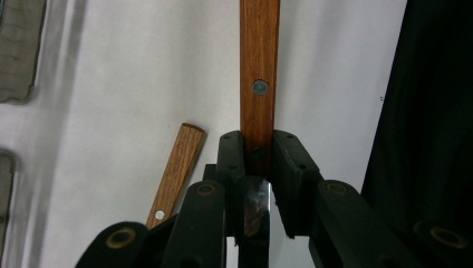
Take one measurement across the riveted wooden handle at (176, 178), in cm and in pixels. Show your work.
True span ≈ 1.5 cm
Opposite edges: (164, 174), (185, 182)
Span in the image = √((185 - 164)² + (182 - 174)²) = 22 px
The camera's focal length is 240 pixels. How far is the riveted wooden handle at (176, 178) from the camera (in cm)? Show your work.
Depth = focal length · true span / span in the image = 240 · 1.5 / 22 = 16.4 cm
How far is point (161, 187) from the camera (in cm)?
15.7
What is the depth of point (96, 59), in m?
0.160
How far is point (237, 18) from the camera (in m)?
0.162
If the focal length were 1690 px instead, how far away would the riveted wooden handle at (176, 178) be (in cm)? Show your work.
Depth = focal length · true span / span in the image = 1690 · 1.5 / 22 = 115.2 cm
